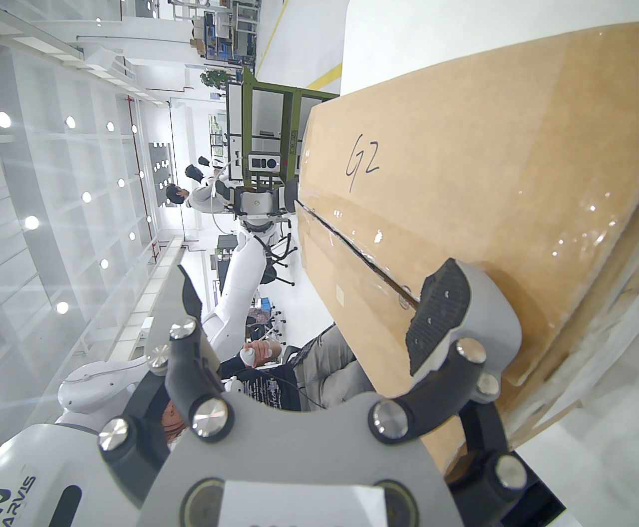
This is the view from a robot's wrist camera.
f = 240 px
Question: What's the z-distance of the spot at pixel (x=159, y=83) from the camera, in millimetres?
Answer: Around 5365 millimetres.

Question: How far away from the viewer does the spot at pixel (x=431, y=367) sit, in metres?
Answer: Maybe 0.071 metres.

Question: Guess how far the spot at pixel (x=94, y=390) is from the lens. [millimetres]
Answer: 413 millimetres.

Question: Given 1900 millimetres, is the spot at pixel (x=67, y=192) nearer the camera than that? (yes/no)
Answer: No

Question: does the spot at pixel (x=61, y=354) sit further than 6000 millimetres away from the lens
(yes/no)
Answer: No

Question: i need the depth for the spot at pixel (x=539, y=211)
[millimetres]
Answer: It's roughly 76 millimetres from the lens.

